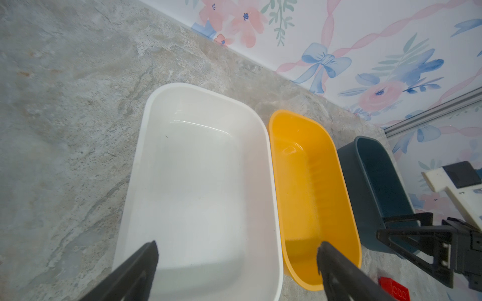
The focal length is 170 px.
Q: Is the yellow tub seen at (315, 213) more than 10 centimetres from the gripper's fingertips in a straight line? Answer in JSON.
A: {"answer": true}
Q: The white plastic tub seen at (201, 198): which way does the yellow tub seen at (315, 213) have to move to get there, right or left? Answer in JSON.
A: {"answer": "left"}
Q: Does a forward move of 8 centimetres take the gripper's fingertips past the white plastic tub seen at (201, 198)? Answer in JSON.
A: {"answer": false}
